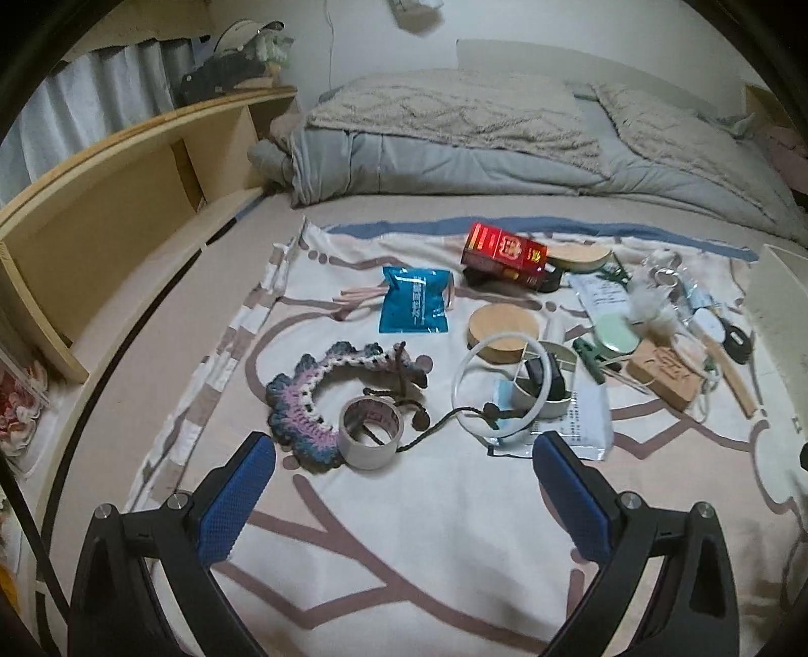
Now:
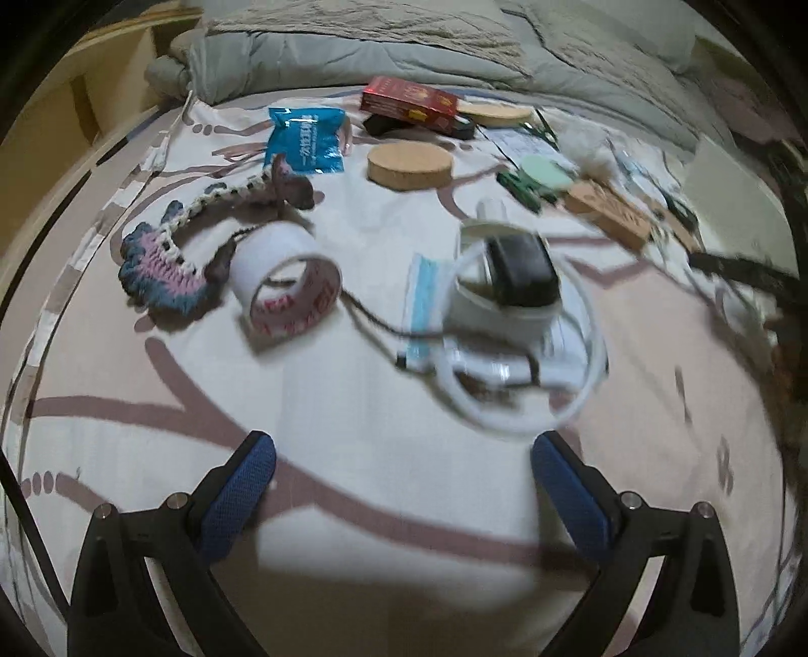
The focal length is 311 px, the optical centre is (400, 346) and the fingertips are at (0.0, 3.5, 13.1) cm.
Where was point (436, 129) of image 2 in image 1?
[526, 285]
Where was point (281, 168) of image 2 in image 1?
[402, 359]
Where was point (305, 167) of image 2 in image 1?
[415, 326]
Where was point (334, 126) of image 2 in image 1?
[440, 288]
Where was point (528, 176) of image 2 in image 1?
[600, 341]
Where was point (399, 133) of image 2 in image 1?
[495, 286]
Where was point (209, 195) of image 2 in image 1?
[340, 362]
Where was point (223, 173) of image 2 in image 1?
[342, 314]
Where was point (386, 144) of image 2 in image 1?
[483, 305]
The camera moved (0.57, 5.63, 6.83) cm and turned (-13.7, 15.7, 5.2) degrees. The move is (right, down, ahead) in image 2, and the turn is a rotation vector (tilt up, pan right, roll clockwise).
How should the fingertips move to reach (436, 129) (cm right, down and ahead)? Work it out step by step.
In image 1: (526, 285)
Lens distortion: too large to triangulate
Depth ≈ 23.7 cm
Right of the camera ≈ 3.3 cm
Down from the camera ≈ -20.2 cm
From the fingertips = (right, down, depth) - fingertips = (3.3, -20.2, 23.7) - (0.0, 3.5, 13.1) = (3.3, -23.7, 10.6) cm
Would the fingertips close on that exact spot? no
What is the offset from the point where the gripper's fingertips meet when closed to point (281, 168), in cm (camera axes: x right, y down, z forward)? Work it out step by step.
In image 1: (402, 359)
Lens distortion: too large to triangulate
Depth ≈ 14.0 cm
Right of the camera ≈ -6.5 cm
Down from the camera ≈ -9.7 cm
From the fingertips = (right, down, depth) - fingertips = (-6.5, -9.7, 14.0) - (0.0, 3.5, 13.1) = (-6.5, -13.2, 0.9) cm
Would the fingertips close on that exact spot? no
